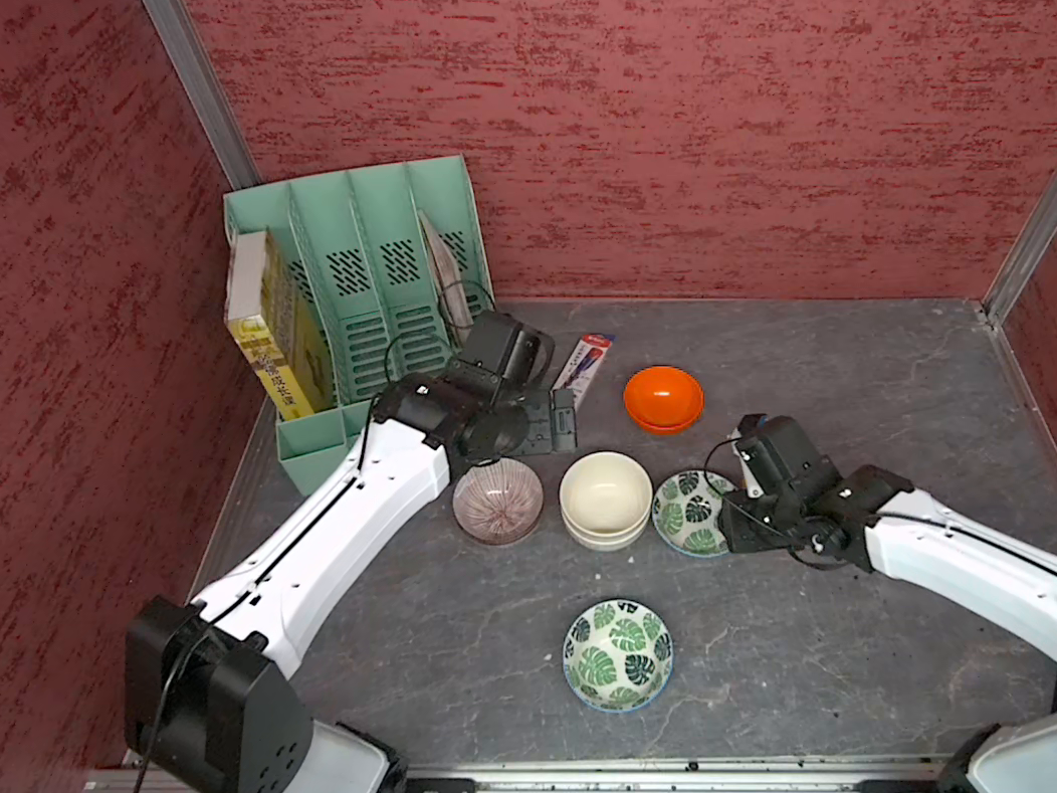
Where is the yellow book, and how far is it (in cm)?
(278, 323), 89.7 cm
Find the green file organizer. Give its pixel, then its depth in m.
(383, 256), 1.139 m
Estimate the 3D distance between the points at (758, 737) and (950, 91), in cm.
85.0
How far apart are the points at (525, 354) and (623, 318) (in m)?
0.588
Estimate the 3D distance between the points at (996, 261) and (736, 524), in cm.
75.1
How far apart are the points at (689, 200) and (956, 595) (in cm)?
72.6
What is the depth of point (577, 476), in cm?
92.6
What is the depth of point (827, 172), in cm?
107.3
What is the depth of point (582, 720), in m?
0.819
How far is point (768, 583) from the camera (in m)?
0.922
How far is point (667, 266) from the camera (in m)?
1.219
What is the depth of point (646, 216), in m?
1.133
